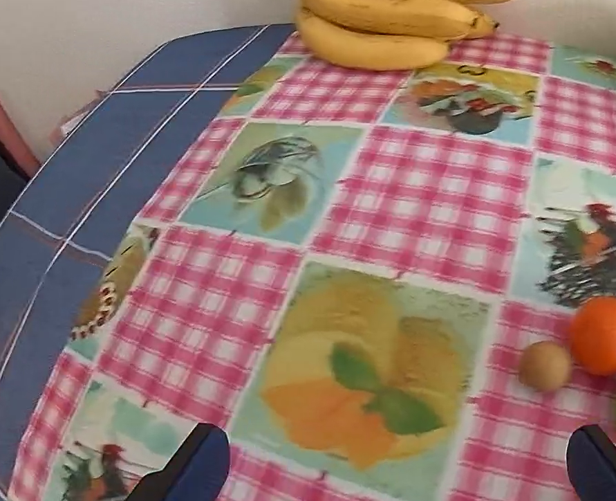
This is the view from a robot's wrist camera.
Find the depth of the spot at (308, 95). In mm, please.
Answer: The spot at (308, 95) sits about 380 millimetres away.
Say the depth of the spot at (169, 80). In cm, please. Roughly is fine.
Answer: Estimated at 50 centimetres.
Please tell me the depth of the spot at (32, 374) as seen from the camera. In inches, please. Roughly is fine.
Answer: Its depth is about 11 inches.
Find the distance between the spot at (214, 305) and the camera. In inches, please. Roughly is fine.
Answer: 11 inches, roughly.
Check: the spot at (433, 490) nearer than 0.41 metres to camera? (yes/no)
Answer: yes
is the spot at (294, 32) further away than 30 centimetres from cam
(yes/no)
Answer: yes
